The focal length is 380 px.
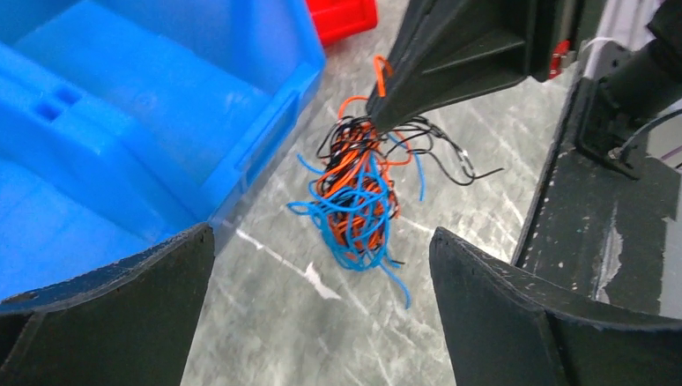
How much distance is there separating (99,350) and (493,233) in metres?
0.29

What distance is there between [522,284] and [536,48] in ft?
0.43

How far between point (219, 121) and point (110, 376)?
0.806 ft

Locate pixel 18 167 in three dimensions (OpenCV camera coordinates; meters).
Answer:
(-0.218, -0.017, 0.250)

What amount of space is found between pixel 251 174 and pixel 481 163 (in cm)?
20.9

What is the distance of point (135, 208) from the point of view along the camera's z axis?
19.1 cm

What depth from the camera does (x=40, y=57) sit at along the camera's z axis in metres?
0.29

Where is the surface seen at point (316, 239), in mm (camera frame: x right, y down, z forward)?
(-18, 34, 278)

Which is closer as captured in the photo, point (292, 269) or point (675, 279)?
point (292, 269)

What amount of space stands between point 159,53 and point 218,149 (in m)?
0.11

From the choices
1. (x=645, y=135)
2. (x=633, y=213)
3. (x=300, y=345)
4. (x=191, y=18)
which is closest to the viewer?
(x=300, y=345)

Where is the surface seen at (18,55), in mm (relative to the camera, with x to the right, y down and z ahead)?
(-144, -61, 165)

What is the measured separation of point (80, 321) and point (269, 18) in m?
0.24

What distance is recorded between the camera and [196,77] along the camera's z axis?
1.031 ft

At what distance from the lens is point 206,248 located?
0.456 ft

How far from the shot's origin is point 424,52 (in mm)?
172

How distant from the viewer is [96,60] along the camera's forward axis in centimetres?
30.1

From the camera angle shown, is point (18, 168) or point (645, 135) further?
point (645, 135)

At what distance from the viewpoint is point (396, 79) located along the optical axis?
0.18m

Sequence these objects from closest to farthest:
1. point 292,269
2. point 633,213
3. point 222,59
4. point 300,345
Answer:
1. point 300,345
2. point 292,269
3. point 222,59
4. point 633,213

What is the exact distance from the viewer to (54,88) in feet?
0.53

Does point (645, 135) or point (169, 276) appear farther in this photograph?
point (645, 135)

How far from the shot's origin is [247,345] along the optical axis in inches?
9.30
